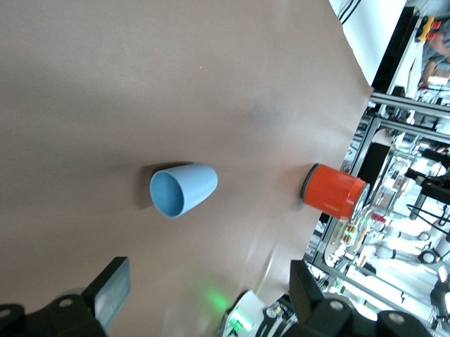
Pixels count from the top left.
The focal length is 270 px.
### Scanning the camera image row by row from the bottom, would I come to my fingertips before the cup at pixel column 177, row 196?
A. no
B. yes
B. yes

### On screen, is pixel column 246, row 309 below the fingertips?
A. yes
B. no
A. yes

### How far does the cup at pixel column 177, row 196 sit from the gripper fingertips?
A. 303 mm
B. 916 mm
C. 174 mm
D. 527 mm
A. 303 mm

